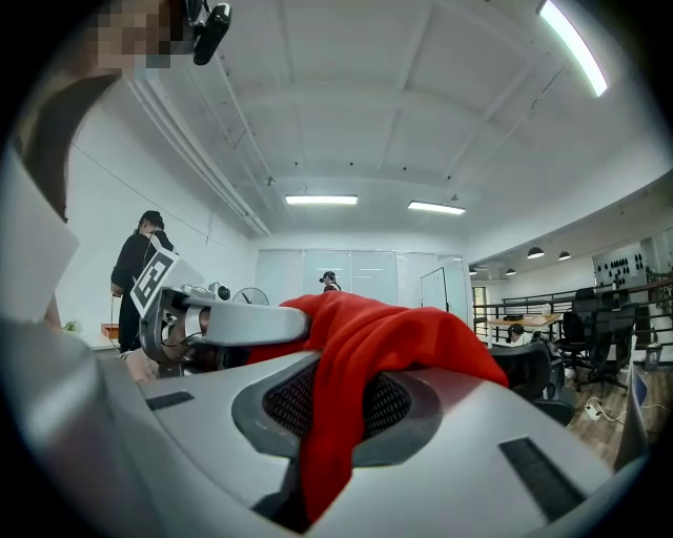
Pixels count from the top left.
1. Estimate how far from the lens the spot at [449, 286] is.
About 372.8 centimetres.
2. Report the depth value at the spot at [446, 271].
About 379.2 centimetres.
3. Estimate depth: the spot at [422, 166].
About 269.3 centimetres.
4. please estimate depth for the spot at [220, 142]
About 185.6 centimetres.
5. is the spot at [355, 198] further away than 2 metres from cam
Yep.
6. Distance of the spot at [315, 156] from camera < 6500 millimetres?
Yep.
